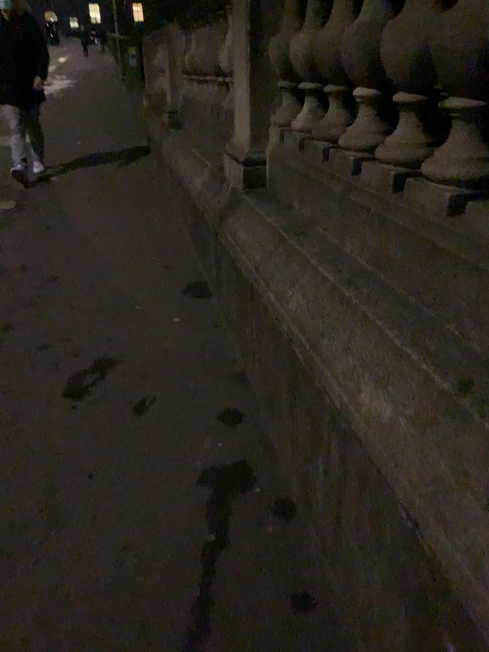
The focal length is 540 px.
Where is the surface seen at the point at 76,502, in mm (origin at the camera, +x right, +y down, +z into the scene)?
(-532, 582, 1720)

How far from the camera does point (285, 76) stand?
218cm

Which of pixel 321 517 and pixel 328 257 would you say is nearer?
pixel 321 517

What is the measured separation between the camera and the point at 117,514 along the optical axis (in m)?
1.67

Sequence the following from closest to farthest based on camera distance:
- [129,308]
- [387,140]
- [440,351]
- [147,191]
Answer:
[440,351], [387,140], [129,308], [147,191]

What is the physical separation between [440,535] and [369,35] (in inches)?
48.9

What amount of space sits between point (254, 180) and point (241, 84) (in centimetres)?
42

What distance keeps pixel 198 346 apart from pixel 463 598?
1.83 metres

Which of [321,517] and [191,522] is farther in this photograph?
[191,522]

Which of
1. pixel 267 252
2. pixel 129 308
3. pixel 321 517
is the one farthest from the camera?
pixel 129 308

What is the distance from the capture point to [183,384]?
2.25 meters

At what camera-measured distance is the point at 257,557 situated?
4.92 feet

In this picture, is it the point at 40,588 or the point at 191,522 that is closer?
the point at 40,588

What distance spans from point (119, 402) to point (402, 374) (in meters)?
1.39

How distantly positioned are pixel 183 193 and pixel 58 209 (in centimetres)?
126

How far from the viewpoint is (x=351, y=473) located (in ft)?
3.84

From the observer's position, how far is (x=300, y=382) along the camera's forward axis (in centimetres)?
151

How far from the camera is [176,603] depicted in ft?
4.58

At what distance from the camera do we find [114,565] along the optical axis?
59.2 inches

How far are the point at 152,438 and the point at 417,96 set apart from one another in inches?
55.1

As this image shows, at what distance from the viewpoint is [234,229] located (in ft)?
7.53

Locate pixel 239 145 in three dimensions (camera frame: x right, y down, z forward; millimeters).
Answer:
(-18, -778, 2418)

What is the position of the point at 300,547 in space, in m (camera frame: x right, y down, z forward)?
(0.16, 0.63, 1.49)
